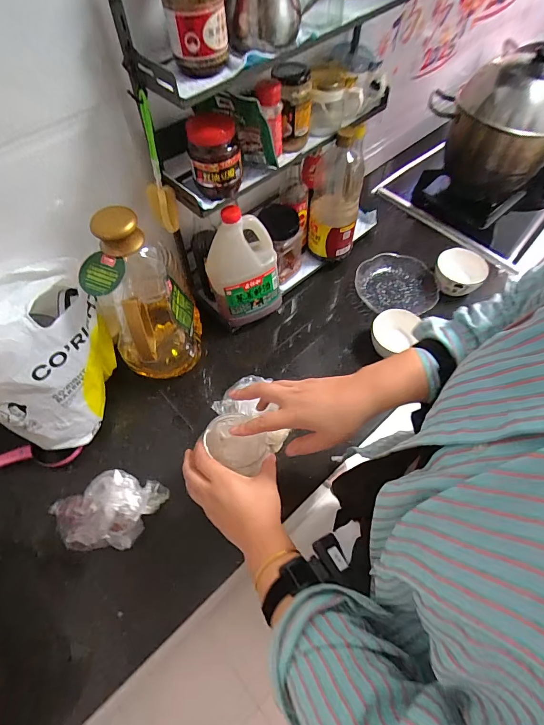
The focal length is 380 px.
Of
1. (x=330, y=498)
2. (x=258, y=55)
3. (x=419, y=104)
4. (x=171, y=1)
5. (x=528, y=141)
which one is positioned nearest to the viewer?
(x=171, y=1)

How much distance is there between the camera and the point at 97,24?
46.0 cm

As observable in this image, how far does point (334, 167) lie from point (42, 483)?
34.85 inches

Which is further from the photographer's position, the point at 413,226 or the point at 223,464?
the point at 413,226

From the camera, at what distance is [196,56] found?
1.585 ft

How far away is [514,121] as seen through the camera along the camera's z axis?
827 millimetres

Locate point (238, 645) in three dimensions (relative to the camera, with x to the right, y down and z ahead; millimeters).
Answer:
(-101, 864, 1149)

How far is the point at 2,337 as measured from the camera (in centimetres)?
53.2

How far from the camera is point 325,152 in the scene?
76.1 centimetres

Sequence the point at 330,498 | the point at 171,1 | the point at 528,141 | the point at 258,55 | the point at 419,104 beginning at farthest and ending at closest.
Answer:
the point at 330,498 > the point at 419,104 > the point at 528,141 > the point at 258,55 > the point at 171,1

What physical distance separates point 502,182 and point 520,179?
0.129ft

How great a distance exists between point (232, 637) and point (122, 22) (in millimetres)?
1434

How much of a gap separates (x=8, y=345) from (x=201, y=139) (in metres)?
0.412

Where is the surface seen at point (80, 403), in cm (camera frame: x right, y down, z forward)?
(-33.5, 7.2, 65.9)

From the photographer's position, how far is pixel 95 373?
68.0 cm

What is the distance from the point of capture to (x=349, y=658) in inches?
12.42

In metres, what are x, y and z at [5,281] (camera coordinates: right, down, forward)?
(-0.419, -0.127, 0.591)

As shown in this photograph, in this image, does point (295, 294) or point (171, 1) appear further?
point (295, 294)

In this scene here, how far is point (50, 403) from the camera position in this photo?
0.625 metres

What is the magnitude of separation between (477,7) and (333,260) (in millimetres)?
800

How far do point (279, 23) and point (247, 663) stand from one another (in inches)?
59.81

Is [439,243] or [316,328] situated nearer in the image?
[439,243]

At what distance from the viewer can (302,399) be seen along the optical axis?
1.513 ft
